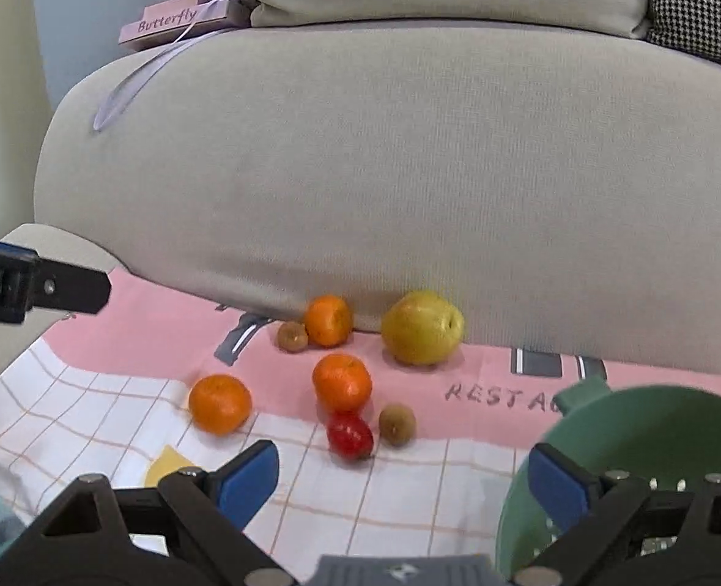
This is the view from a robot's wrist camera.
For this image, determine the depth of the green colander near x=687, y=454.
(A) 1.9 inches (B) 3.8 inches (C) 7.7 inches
(C) 7.7 inches
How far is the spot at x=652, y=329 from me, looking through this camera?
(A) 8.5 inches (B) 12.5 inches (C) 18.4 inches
(B) 12.5 inches
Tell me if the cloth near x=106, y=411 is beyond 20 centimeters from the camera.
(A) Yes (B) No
(A) Yes
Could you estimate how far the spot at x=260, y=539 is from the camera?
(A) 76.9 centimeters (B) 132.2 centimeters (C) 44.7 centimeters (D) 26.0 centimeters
(D) 26.0 centimeters
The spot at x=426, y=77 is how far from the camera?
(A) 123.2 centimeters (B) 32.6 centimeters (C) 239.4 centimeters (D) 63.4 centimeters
(B) 32.6 centimeters
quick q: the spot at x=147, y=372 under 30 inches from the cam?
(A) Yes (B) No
(A) Yes
